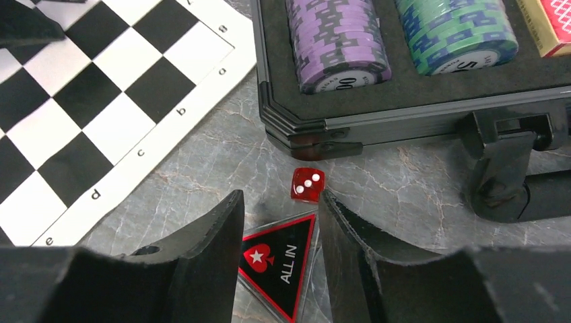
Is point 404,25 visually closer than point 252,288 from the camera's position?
Yes

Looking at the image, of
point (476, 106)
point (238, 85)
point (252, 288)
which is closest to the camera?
point (476, 106)

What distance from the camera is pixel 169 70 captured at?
0.654 ft

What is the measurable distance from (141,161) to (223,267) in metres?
0.126

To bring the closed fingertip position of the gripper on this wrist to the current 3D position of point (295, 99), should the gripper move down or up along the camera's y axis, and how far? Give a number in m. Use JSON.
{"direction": "up", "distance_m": 0.044}

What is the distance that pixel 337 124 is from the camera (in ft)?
0.393

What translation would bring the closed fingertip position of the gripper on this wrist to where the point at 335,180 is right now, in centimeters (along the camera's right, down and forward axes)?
(3.2, -0.6, 2.4)

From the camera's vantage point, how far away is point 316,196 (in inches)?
6.58

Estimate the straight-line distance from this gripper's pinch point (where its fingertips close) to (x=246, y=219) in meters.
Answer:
0.035

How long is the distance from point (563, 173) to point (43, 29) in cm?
32.9

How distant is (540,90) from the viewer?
0.384ft

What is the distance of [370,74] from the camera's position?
120 mm

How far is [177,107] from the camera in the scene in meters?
0.192

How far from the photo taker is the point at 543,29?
0.119 meters

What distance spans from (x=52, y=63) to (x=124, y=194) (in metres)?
0.116

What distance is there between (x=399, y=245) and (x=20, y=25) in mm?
262

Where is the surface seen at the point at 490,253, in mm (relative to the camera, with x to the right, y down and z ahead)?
(24, 11, 34)

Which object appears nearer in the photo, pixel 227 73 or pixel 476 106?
pixel 476 106

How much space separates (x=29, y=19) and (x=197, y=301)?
9.58 inches

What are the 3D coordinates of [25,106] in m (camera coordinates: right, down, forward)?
(-0.179, -0.039, 0.200)

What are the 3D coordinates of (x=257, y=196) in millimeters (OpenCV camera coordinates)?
(-16, 20, 175)

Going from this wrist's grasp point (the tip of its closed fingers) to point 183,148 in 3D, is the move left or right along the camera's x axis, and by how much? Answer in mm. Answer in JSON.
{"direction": "left", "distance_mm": 62}

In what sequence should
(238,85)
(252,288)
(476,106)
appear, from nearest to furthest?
(476,106)
(252,288)
(238,85)

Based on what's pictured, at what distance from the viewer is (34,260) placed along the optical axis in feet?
0.109

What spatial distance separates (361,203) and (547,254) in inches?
5.39

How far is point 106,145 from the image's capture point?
18.9cm

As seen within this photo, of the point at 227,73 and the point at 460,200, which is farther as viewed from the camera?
the point at 227,73
